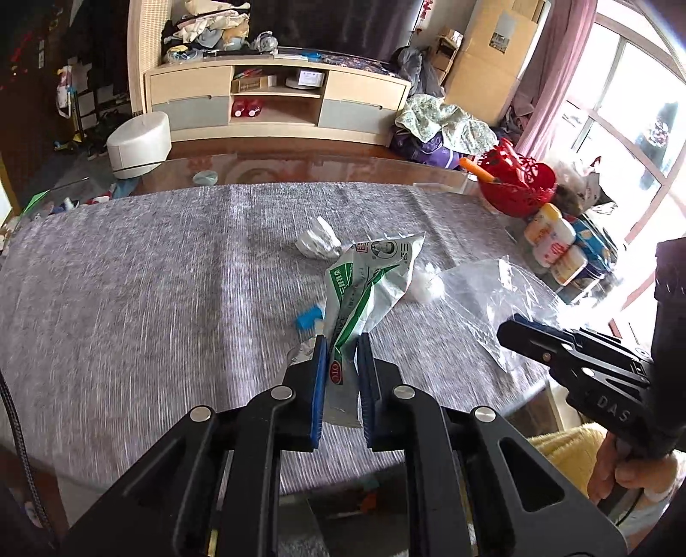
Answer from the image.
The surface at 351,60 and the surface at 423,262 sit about 155.7 centimetres from each other.
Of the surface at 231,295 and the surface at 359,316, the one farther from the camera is the surface at 231,295.
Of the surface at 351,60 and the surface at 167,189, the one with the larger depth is the surface at 351,60.
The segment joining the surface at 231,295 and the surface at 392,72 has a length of 166.6 centimetres.
